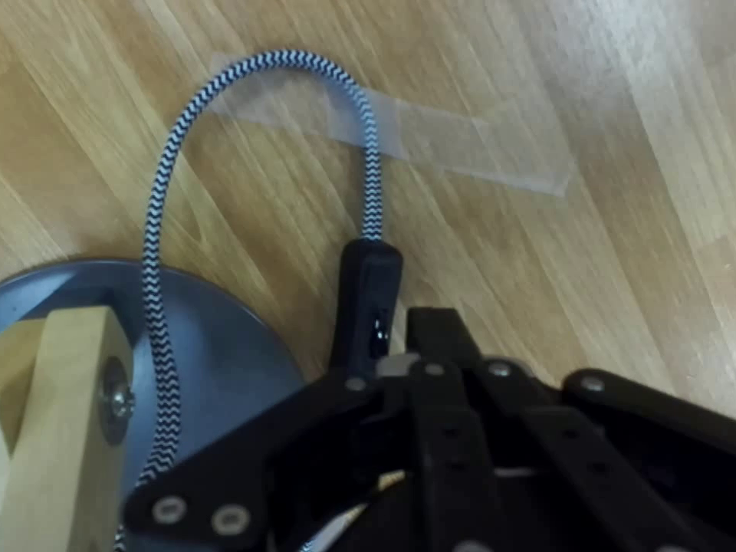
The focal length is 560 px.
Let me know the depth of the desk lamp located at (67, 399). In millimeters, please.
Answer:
118 mm
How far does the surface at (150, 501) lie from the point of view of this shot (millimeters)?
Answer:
84 mm
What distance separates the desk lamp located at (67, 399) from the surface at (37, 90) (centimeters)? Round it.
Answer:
11 cm
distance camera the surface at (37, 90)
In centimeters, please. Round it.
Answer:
17 cm
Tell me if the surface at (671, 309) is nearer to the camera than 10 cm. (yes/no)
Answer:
no
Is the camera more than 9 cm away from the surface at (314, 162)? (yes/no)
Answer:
yes
